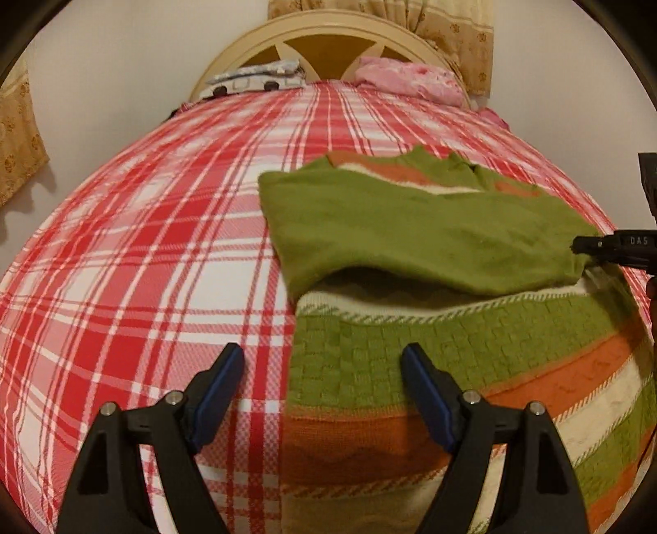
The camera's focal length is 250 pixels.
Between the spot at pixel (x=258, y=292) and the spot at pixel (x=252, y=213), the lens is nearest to the spot at pixel (x=258, y=292).
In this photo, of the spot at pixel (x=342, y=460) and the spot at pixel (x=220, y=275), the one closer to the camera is the spot at pixel (x=342, y=460).
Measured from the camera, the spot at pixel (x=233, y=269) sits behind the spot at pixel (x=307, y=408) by 7 cm.
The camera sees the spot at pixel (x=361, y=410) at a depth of 10 cm.
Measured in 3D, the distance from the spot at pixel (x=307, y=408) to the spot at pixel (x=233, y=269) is 11 cm.
